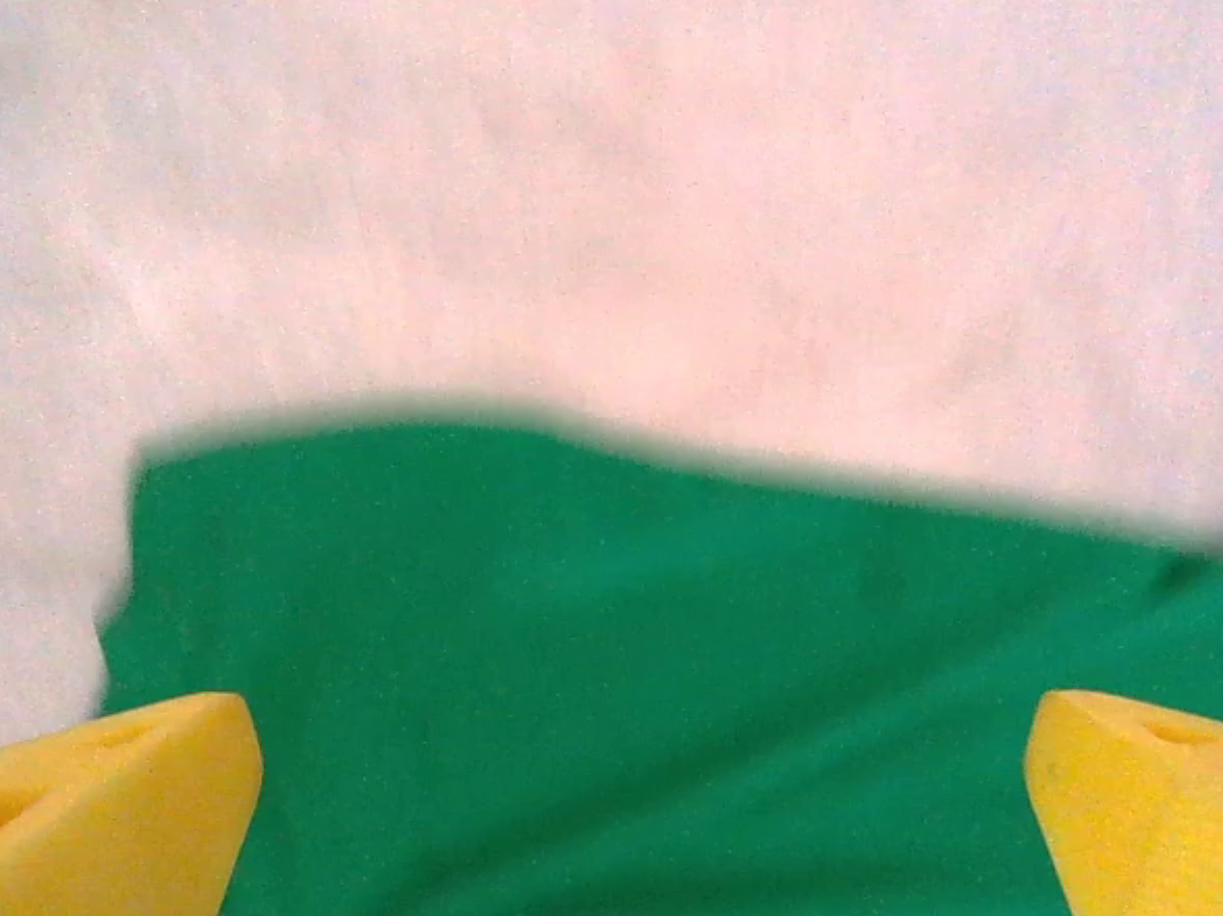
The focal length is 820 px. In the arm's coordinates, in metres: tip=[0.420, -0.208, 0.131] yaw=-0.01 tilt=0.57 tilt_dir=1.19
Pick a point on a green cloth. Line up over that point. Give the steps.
Green cloth: at (648, 655)
Where the gripper would land: (539, 609)
Offset right in the image ≈ 0.025 m
Offset up in the image ≈ -0.012 m
Image right, in the arm's axes = (cos(yaw), sin(yaw)) = (cos(-0.01), sin(-0.01)) = (1.000, -0.010)
Image up, in the arm's axes = (-sin(yaw), cos(yaw)) = (0.010, 1.000)
Move = offset right × image right + offset up × image up = 0.025 × (1.000, -0.010) + (-0.012) × (0.010, 1.000) = (0.025, -0.012) m
New position = tip + move = (0.420, -0.208) + (0.025, -0.012) = (0.445, -0.220) m
Distance to move = √(0.025² + (-0.012)²) = 0.028 m
Lined up to begin with (within 0.02 m)? 0.028 ≥ 0.02, so no
